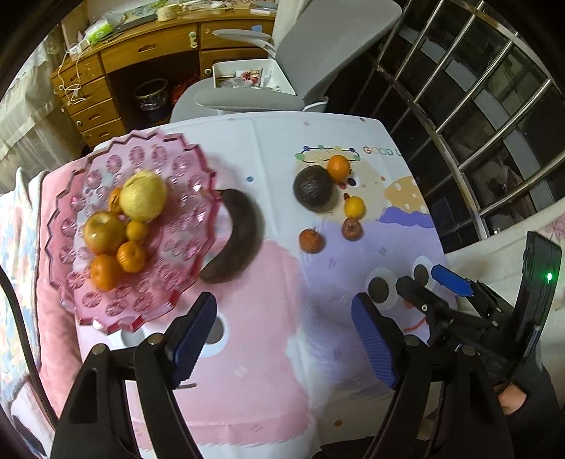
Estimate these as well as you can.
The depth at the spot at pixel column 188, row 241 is 244 mm.
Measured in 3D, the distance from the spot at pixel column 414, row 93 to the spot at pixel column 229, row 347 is 734 mm.
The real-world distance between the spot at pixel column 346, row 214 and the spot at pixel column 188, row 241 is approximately 229 mm.
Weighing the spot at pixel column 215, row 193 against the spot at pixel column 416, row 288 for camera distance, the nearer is the spot at pixel column 416, row 288.
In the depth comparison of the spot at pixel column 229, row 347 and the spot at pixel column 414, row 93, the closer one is the spot at pixel column 229, row 347.
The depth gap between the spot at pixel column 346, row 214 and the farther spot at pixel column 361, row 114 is 366 mm.
